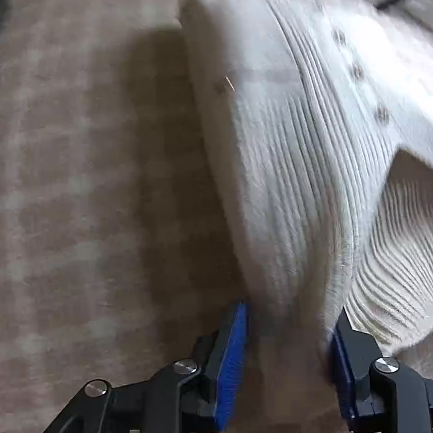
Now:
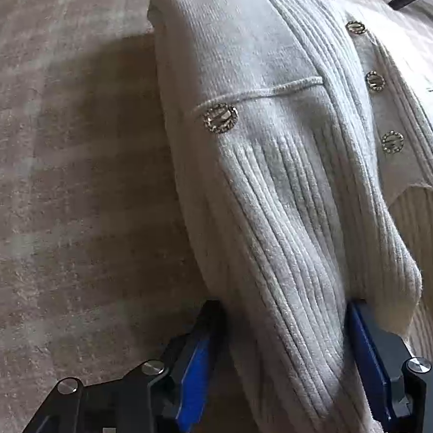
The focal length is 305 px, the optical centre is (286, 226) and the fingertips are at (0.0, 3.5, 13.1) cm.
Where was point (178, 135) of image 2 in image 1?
[208, 115]
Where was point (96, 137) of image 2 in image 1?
[139, 107]
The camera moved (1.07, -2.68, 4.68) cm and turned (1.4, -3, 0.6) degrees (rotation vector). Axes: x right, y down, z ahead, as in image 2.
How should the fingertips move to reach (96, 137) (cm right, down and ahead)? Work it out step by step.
Match in image 1: (139, 107)
Lens distortion: too large to triangulate
Depth ≈ 12.8 cm
Right of the camera ≈ -9.6 cm
Down from the camera ≈ -4.5 cm
Offset = (right, down, depth) − fingertips = (-9.6, -4.5, 12.8) − (0.0, 3.5, 13.1) = (-9.6, -8.0, -0.3) cm
If I closed now, would that point be between the fingertips? no
